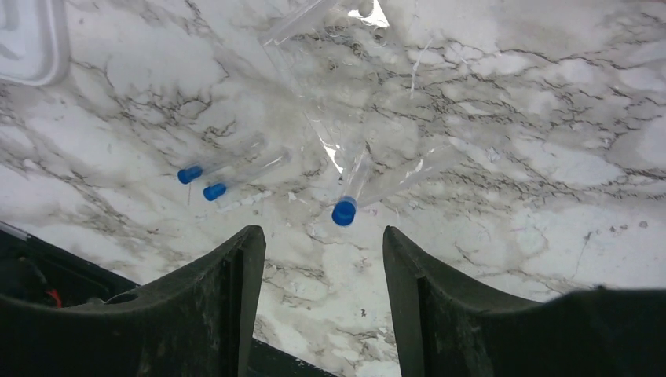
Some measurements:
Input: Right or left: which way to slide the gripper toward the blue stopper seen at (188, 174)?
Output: left
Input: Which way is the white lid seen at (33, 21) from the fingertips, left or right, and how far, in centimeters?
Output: left 22.6
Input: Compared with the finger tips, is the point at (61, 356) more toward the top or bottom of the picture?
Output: bottom
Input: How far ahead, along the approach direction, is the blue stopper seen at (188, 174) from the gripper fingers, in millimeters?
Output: 115
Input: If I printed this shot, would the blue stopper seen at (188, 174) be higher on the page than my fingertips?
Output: yes
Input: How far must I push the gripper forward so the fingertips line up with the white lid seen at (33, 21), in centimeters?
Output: 18.5
